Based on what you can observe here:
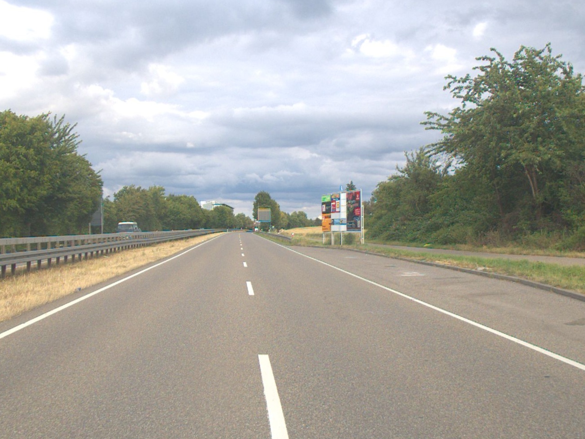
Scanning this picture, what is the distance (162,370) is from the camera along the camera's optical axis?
7.72 metres

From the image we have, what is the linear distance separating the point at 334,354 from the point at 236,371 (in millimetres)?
1465

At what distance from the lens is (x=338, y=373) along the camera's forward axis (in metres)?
7.60

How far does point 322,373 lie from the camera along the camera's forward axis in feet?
24.8

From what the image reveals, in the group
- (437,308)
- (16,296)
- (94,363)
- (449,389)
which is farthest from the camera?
(16,296)

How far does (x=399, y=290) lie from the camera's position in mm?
17619

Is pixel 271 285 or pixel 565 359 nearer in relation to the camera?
pixel 565 359

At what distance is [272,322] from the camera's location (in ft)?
38.5

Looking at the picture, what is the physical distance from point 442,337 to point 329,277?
12.3m

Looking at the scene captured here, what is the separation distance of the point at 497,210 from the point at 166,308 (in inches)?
1339

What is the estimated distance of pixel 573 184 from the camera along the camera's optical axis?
3387 cm

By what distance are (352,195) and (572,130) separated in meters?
20.1

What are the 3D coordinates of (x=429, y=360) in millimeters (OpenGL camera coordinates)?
(1577, -1552, -8386)

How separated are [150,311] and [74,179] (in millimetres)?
57996

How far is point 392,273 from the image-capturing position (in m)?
24.1

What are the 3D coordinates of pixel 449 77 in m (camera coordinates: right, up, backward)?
(8.11, 6.99, -37.66)

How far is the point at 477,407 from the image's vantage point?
20.1 feet

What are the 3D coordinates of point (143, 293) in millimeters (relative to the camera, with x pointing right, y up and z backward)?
(-3385, -1608, -16349)

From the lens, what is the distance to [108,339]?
976cm

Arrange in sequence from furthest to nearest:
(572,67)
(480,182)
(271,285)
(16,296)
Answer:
(480,182) → (572,67) → (271,285) → (16,296)

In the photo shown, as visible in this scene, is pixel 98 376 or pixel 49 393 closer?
pixel 49 393

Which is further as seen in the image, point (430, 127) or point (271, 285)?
point (430, 127)

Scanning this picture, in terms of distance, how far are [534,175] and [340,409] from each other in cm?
3323
